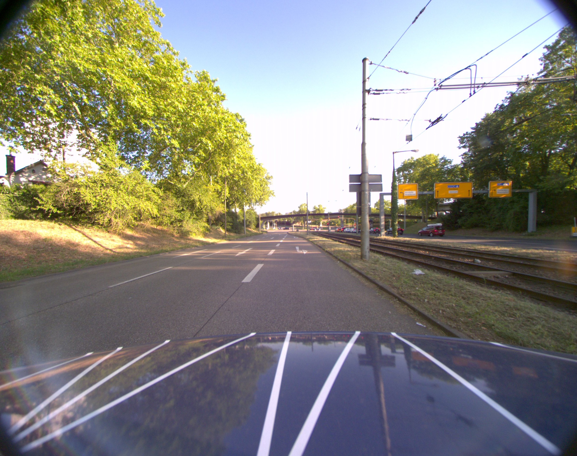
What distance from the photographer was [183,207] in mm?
24744

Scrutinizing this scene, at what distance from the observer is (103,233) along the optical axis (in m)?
15.3

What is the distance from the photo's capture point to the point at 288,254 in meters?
12.4

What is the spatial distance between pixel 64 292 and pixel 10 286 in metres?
2.47

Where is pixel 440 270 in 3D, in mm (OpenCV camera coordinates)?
(5682, 1497, 7612)

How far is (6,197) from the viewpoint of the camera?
14.5 metres

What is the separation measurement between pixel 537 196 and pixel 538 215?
301 centimetres

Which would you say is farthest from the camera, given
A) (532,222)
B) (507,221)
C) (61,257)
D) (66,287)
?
(507,221)

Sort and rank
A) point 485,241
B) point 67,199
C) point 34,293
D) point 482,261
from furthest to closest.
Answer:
point 485,241
point 67,199
point 482,261
point 34,293

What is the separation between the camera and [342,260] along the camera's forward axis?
9182 mm

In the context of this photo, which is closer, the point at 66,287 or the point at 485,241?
the point at 66,287

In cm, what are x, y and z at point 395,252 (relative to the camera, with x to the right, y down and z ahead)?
(665, 138, 1279)

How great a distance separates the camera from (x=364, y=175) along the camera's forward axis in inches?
317

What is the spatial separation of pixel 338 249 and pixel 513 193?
35268 mm

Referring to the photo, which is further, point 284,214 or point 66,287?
point 284,214

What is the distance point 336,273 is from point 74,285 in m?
8.77

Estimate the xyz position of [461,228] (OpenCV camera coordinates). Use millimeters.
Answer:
(32658, -413, 38491)

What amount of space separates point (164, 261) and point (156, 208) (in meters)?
6.81

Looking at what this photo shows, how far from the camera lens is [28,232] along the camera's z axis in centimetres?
1152

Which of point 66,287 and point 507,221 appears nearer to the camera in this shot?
point 66,287

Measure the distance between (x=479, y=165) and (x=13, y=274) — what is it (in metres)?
52.5

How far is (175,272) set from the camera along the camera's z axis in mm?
8333

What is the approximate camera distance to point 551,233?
78.5 feet
